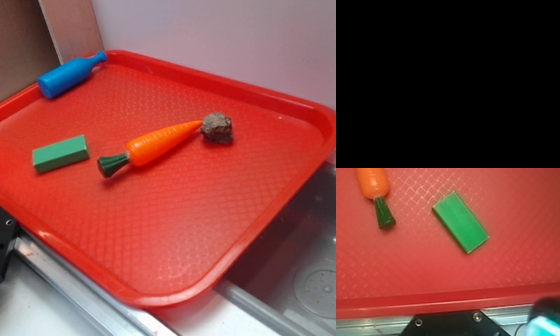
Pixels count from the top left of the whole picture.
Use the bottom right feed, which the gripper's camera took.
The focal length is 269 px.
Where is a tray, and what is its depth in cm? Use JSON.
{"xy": [422, 303], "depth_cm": 26.8}
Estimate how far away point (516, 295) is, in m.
0.269
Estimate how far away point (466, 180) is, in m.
0.292
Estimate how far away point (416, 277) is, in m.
0.285
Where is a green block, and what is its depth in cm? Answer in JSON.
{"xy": [461, 222], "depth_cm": 28.0}
